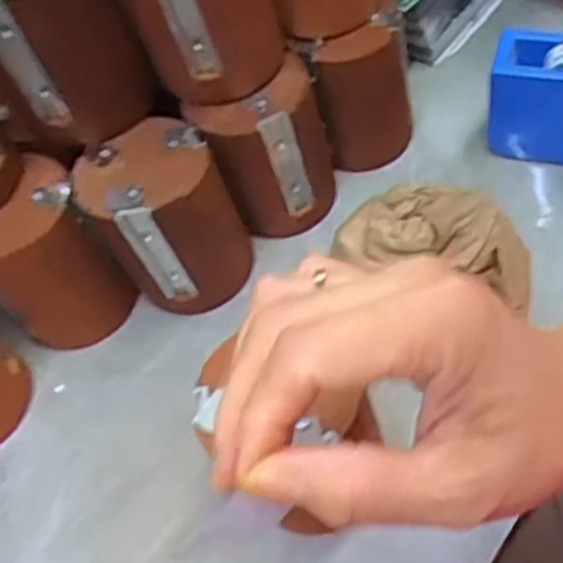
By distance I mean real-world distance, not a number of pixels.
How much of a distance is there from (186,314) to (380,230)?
14.3 cm

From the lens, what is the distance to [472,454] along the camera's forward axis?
7.74 inches

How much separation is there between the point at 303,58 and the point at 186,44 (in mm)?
75

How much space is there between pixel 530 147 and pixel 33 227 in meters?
0.318

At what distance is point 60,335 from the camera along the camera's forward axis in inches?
19.05

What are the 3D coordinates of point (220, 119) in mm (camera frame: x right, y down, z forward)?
(-33, -94, 441)

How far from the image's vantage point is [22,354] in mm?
499

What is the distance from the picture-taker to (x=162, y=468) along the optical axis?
434mm

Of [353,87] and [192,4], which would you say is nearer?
[192,4]

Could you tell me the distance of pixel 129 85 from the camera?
440mm

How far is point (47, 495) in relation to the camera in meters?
0.437

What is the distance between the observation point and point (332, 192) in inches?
20.40

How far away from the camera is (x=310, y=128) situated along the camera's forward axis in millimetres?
472

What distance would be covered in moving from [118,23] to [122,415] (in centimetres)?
22.5

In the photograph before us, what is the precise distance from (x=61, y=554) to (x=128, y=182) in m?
0.207

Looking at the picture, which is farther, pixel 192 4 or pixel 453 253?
pixel 453 253

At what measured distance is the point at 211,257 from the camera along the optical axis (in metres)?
0.455

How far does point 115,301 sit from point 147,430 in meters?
0.083

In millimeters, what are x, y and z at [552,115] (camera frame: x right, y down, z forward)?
(181, -111, 465)

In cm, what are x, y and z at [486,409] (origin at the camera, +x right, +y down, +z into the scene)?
(5.8, 3.6, 19.6)
